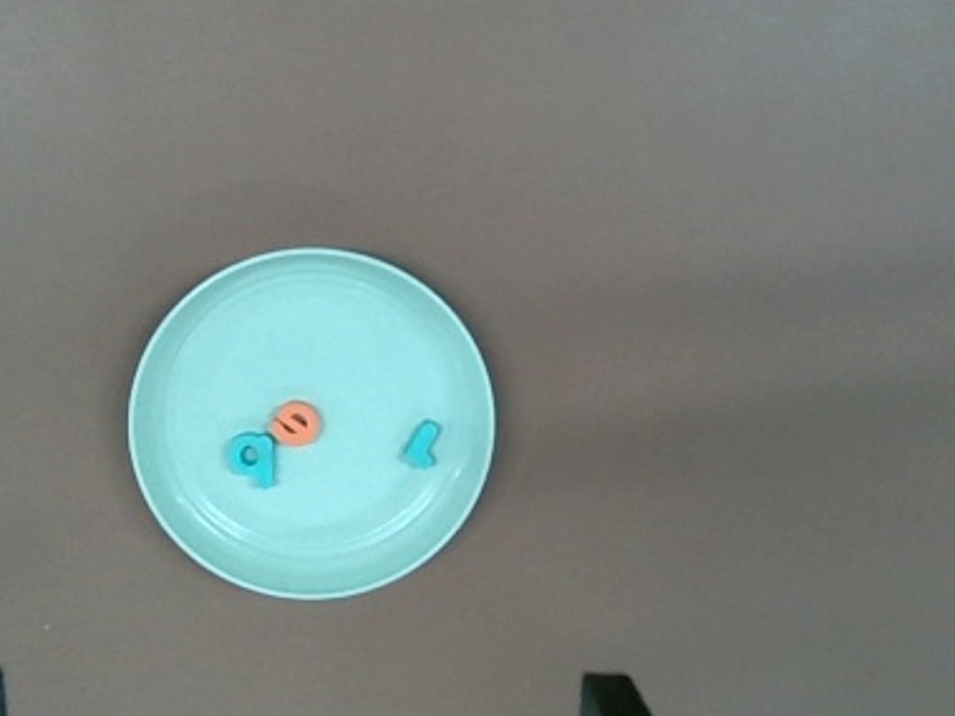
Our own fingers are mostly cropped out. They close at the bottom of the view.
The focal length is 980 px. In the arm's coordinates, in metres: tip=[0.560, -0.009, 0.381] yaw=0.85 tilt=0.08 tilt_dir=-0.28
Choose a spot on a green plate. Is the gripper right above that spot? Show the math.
Green plate: pixel (210, 361)
Where the gripper would land: (316, 320)
Gap right in the picture ≈ -0.058 m
Gap up in the picture ≈ -0.022 m
Picture right, in the arm's axes = (cos(yaw), sin(yaw)) = (cos(0.85), sin(0.85)) = (0.660, 0.751)
Picture up, in the arm's axes = (-sin(yaw), cos(yaw)) = (-0.751, 0.660)
Move = gap right × picture right + gap up × picture up = -0.058 × (0.660, 0.751) + (-0.022) × (-0.751, 0.660) = (-0.022, -0.058) m
New position = tip + move = (0.560, -0.009) + (-0.022, -0.058) = (0.538, -0.067) m
Distance to move = √((-0.022)² + (-0.058)²) = 0.062 m
Lined up (within 0.02 m)? 0.062 ≥ 0.02, so no
